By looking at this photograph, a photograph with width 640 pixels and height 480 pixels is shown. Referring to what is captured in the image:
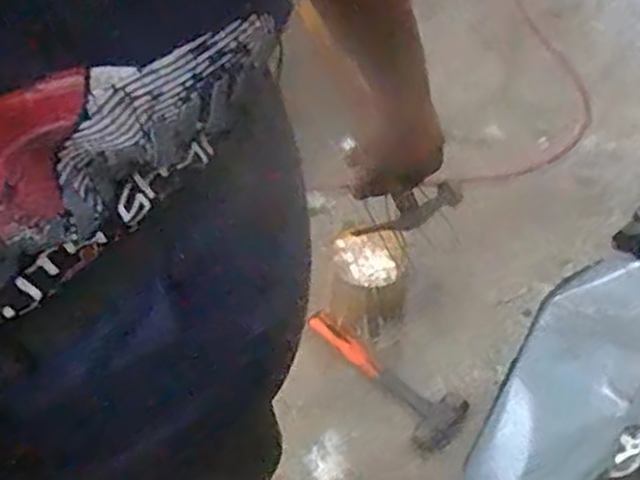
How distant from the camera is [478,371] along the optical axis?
57.96 inches

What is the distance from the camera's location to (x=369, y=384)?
142.9cm

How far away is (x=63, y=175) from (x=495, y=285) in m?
1.408

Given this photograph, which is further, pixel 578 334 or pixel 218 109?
pixel 578 334

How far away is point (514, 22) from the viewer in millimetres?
2192

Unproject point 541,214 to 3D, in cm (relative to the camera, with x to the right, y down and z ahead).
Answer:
(50.4, -5.8, 170.4)

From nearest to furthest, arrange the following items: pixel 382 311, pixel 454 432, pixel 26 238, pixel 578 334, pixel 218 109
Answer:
pixel 26 238, pixel 218 109, pixel 578 334, pixel 454 432, pixel 382 311

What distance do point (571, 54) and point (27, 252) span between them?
2070 millimetres

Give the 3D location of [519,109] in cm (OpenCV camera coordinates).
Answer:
(49.8, -32.4, 188.0)

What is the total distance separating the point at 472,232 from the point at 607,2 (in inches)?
37.77

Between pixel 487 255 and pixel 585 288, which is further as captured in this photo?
pixel 487 255

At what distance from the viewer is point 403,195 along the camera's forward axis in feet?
2.390

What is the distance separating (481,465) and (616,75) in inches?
70.99

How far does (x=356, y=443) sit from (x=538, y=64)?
1255 mm

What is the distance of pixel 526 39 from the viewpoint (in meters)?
2.143

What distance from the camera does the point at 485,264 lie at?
1654 millimetres

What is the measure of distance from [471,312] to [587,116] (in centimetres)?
72.6

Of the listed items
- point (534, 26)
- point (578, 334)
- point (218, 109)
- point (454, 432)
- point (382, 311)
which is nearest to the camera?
point (218, 109)

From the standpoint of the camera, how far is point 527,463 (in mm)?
486

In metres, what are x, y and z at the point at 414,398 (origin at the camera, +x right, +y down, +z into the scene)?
(0.180, 0.300, 1.417)

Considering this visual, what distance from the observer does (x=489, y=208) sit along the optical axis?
1753 millimetres

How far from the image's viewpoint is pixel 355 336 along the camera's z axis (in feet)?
4.833

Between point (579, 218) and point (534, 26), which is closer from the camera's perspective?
point (579, 218)
